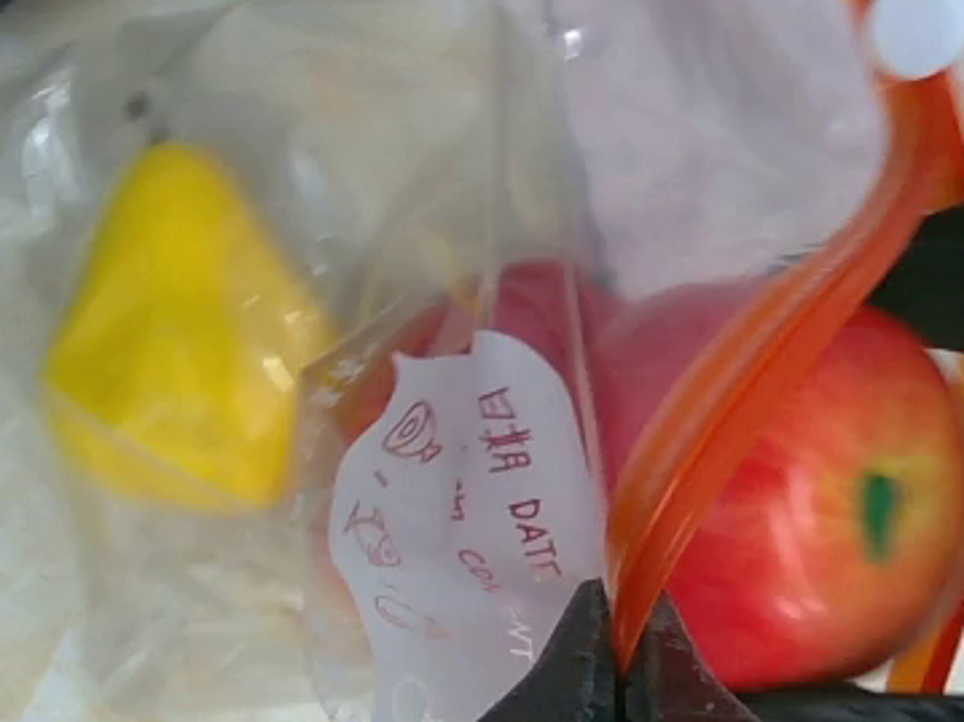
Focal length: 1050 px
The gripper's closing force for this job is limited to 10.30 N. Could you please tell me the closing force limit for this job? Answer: 10.30 N
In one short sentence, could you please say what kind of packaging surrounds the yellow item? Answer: The yellow item is inside a clear, crinkled plastic bag.
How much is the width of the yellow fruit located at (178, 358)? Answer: 2.4 inches
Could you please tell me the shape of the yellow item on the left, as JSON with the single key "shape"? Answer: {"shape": "pear-shaped"}
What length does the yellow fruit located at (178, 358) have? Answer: 3.6 inches
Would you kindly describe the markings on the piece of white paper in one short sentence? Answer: It has handwritten capital letters and small line drawings in a dark reddish colour.
